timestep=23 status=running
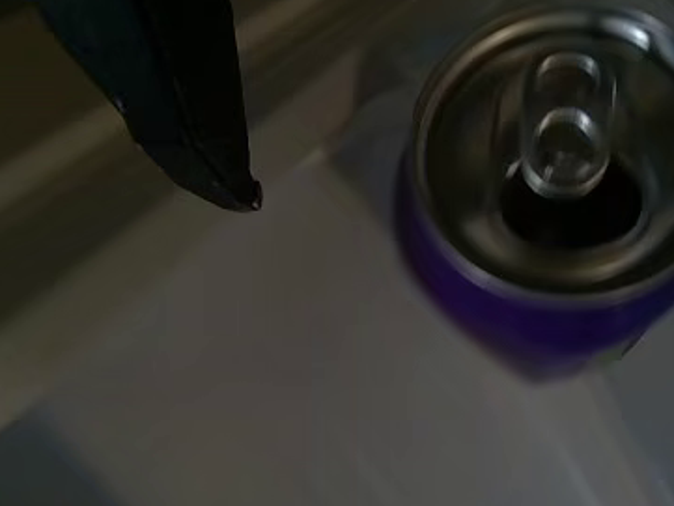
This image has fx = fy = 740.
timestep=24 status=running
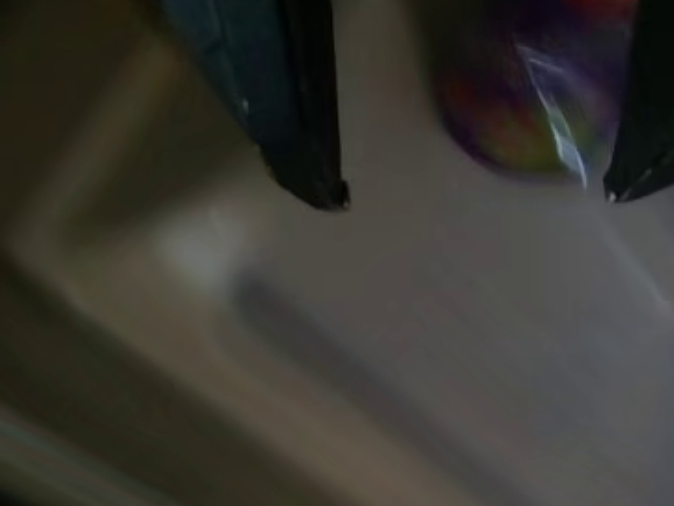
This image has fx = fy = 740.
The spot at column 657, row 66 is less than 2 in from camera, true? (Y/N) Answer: N
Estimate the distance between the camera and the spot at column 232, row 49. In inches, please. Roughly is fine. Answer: around 3 in
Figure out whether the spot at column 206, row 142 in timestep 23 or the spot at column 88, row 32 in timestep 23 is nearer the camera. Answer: the spot at column 88, row 32 in timestep 23
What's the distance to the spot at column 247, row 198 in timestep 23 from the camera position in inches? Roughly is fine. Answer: around 4 in
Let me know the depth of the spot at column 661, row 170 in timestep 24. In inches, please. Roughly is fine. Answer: around 4 in
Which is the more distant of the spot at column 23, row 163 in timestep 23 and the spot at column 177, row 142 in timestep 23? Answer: the spot at column 23, row 163 in timestep 23
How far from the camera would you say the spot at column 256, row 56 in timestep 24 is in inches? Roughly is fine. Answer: around 3 in
